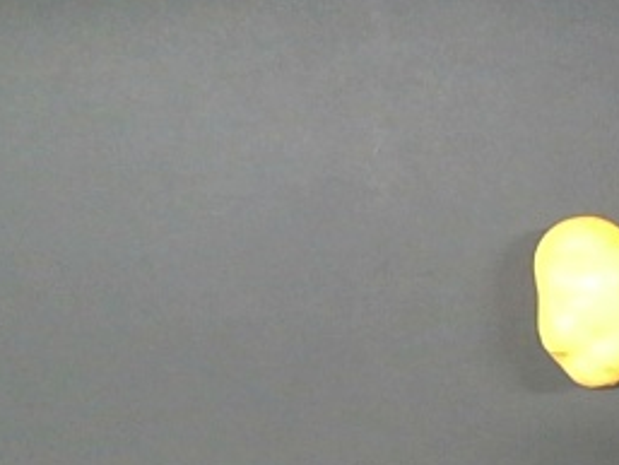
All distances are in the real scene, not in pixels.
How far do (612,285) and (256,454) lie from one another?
24.0cm

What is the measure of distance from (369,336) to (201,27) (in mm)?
205

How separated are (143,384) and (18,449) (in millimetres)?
92

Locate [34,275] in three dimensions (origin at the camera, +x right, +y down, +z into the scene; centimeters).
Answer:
(-16.3, 2.8, 60.6)

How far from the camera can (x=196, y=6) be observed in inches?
22.82

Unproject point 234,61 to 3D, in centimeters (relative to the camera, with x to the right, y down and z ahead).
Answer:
(-4.1, -9.8, 57.4)

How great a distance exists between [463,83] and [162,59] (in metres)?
0.178

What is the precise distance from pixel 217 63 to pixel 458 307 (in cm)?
20.0

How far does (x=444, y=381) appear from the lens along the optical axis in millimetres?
545

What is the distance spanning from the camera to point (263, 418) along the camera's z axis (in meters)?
0.572

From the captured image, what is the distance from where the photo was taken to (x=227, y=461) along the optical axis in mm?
577

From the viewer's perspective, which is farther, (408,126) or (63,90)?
(63,90)

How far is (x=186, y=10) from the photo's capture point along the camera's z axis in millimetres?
581

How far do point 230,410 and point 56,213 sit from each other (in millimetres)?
158

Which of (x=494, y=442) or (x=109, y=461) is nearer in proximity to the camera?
(x=494, y=442)

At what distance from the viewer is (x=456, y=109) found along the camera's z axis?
1.781 ft

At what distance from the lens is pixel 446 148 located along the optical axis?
0.545m

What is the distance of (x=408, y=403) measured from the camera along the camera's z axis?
55.0cm

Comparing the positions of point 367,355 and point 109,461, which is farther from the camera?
point 109,461

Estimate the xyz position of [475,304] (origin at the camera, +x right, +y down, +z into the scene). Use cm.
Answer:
(9.7, 4.2, 54.1)

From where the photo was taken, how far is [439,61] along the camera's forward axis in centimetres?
54.5
